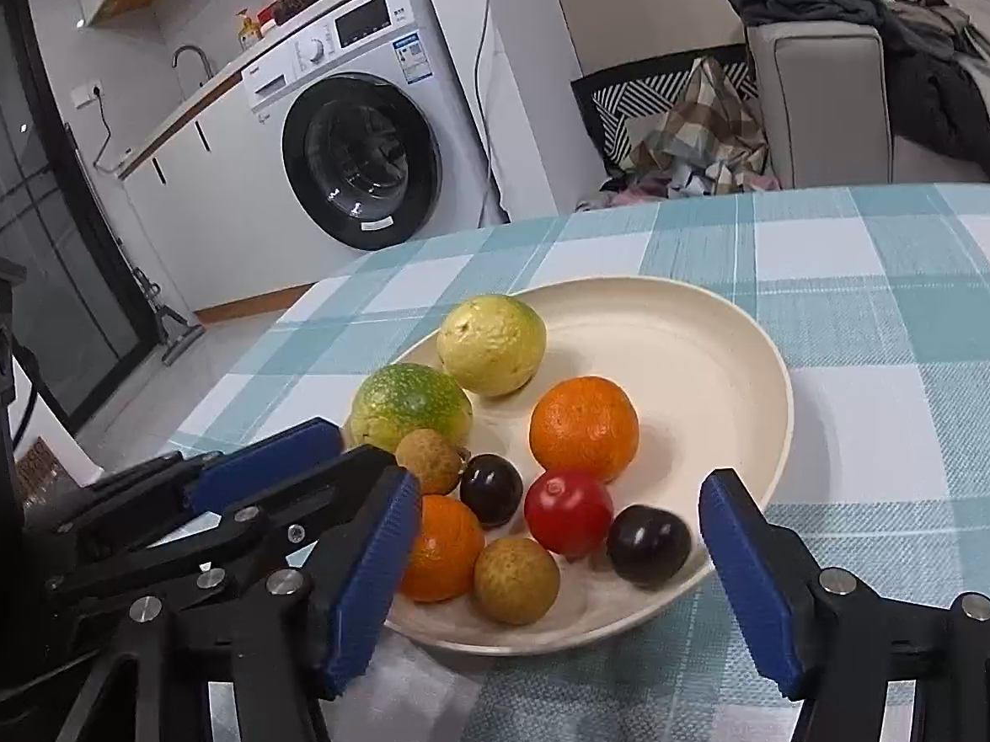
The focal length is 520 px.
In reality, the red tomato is 0.028 metres wide.
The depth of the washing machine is 1.332 metres.
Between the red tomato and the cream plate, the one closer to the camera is the red tomato.
